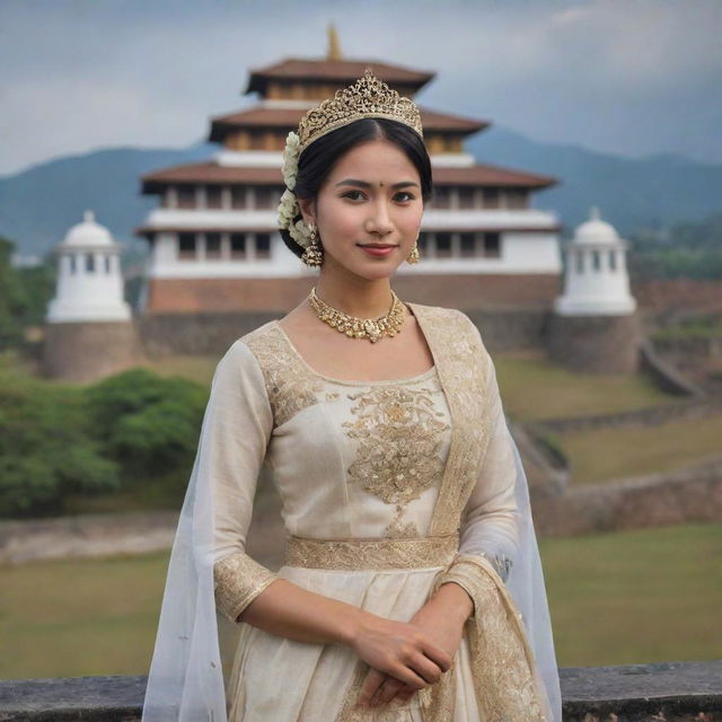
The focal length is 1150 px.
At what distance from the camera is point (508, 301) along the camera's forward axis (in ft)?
64.9

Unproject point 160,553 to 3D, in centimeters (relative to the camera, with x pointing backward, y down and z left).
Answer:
(-1323, 221, 230)

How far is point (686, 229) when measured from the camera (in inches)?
1594

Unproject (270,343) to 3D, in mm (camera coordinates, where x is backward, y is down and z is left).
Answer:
(-1504, -23, 118)

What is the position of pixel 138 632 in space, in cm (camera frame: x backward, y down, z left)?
(-1157, 272, 224)

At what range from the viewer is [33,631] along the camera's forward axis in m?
11.7

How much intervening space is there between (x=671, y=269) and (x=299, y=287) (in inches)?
600

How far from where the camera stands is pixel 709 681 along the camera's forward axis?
6.39 feet

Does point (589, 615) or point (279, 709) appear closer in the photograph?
point (279, 709)

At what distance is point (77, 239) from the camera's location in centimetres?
1841

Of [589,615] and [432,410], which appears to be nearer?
[432,410]

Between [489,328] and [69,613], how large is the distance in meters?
8.86

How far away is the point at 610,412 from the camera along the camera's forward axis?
56.4ft

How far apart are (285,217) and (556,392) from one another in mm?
16635

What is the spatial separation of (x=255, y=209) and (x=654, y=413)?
7290mm

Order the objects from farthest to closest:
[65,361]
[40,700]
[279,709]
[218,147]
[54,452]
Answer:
1. [218,147]
2. [65,361]
3. [54,452]
4. [40,700]
5. [279,709]

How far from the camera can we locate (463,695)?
1.46m

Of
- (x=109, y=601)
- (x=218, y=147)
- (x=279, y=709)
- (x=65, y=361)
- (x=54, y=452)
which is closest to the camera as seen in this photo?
(x=279, y=709)

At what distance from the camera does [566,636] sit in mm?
11719

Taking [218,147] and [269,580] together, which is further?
[218,147]

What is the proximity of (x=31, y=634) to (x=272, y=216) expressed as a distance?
9.53 m

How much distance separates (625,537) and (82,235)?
32.2 ft

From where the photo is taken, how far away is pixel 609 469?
15.5m
